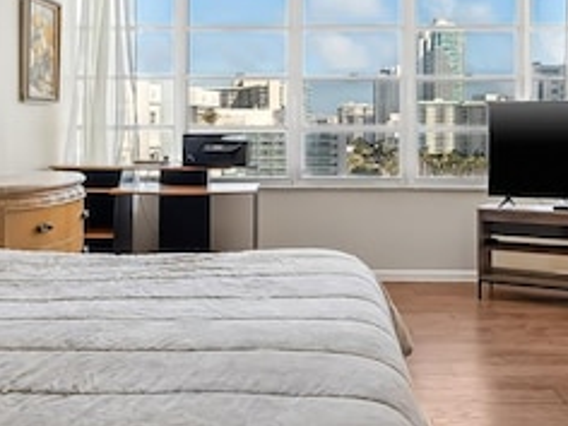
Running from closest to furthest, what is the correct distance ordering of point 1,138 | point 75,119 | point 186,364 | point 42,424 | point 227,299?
point 42,424
point 186,364
point 227,299
point 1,138
point 75,119

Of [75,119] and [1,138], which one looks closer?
[1,138]

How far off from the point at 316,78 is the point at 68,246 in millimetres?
2554

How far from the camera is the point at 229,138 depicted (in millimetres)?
5017

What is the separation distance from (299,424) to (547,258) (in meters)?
4.09

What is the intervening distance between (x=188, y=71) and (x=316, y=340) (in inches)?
167

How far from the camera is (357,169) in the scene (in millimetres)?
5486

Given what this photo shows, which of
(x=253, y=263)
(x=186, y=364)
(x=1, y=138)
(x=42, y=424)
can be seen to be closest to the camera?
(x=42, y=424)

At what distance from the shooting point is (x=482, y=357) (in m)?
3.67

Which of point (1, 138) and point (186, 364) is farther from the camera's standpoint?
point (1, 138)

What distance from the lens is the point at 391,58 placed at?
5377 mm

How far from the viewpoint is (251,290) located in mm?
1952

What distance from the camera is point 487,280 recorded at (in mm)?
4920

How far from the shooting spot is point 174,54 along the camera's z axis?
5409 millimetres

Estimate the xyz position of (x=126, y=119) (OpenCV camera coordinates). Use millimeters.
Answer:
(-1154, -703, 5433)

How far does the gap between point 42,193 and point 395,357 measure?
2.15 meters

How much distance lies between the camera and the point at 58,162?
530 cm

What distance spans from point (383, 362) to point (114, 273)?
1.09 metres

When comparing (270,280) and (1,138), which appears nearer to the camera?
(270,280)

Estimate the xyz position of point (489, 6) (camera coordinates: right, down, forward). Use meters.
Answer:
(1.51, -1.52, 5.28)

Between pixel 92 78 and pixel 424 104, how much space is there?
2438 mm

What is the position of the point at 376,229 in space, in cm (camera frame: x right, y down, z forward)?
(67, 11, 541)

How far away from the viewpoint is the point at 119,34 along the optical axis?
535cm
